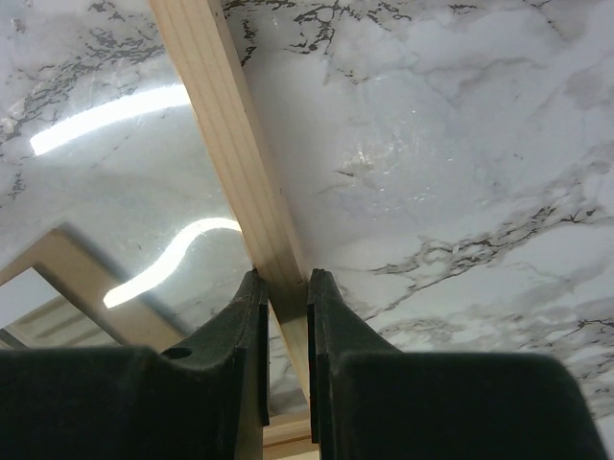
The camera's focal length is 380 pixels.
Input: At what distance from the camera does the point at [79, 189] appear (m)? Roughly is fine.
Output: 0.15 meters
Input: Of the point at [434, 280] and the point at [211, 116], which is a longer way from the camera?
Output: The point at [434, 280]
Input: Which is the more distant of the point at [534, 209] and the point at [338, 79]?
Output: The point at [534, 209]
